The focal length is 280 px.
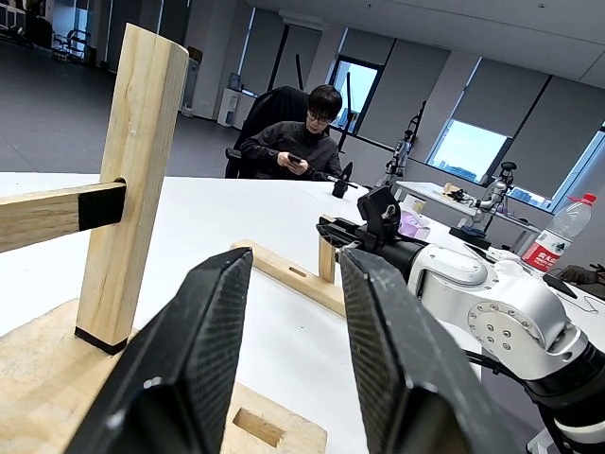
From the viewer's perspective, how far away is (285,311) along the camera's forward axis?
0.370 m

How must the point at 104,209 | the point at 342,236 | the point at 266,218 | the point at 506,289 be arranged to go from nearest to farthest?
the point at 104,209
the point at 506,289
the point at 342,236
the point at 266,218

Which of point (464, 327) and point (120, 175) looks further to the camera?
point (464, 327)

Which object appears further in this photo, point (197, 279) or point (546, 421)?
point (546, 421)

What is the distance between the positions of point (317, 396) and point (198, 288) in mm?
252

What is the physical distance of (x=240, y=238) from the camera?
0.504 m

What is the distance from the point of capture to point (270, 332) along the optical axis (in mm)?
330

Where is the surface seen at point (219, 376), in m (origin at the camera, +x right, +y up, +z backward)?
(-0.020, -0.032, -0.069)

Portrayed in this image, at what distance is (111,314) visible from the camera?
8.09 inches

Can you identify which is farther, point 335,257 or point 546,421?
point 335,257

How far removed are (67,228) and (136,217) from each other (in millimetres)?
39

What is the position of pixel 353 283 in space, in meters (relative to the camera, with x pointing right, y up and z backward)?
(0.015, -0.012, -0.081)

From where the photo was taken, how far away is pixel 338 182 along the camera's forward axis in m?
1.068

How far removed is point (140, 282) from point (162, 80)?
14.0 cm

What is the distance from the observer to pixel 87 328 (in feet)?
0.693

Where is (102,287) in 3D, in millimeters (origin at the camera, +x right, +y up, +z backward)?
(-141, -32, -204)

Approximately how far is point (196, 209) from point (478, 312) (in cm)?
47.3

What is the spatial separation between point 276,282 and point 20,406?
0.293 m

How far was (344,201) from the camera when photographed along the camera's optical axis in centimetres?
105.6

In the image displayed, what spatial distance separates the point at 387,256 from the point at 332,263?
120 mm

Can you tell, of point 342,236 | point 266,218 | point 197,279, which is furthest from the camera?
point 266,218

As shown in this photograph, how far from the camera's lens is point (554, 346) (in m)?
0.222

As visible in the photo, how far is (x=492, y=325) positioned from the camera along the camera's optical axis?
0.241 meters
